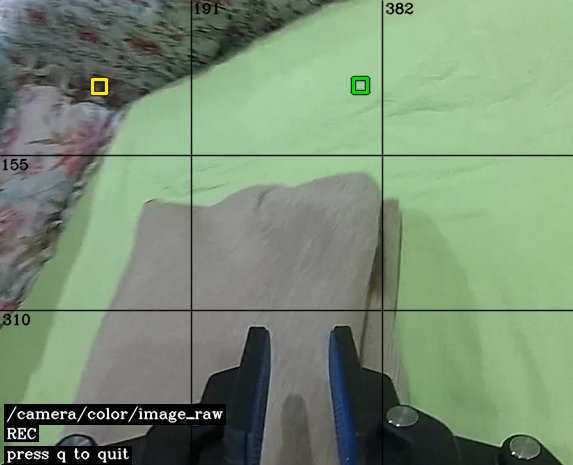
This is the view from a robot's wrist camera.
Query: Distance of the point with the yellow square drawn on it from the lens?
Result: 0.622 m
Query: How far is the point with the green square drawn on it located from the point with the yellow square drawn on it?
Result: 0.502 m
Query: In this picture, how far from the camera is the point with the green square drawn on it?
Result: 0.334 m
